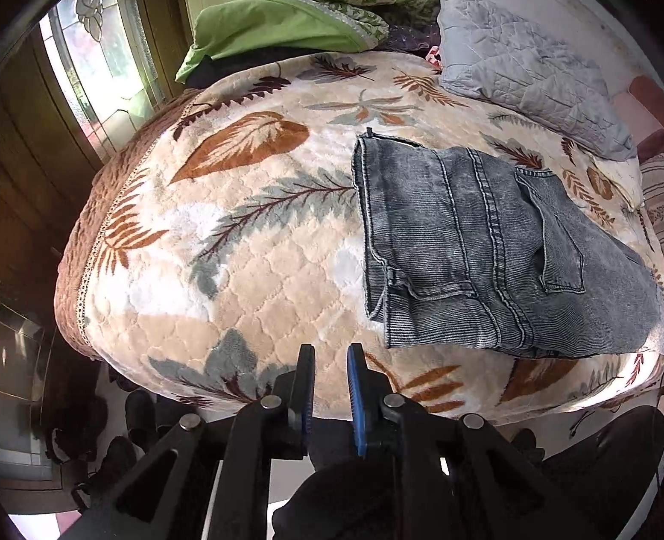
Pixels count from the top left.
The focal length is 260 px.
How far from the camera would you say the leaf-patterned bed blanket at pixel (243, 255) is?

199 mm.

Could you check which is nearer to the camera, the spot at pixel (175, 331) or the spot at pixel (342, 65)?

The spot at pixel (175, 331).

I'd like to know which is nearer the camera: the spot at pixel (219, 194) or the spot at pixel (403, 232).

The spot at pixel (403, 232).

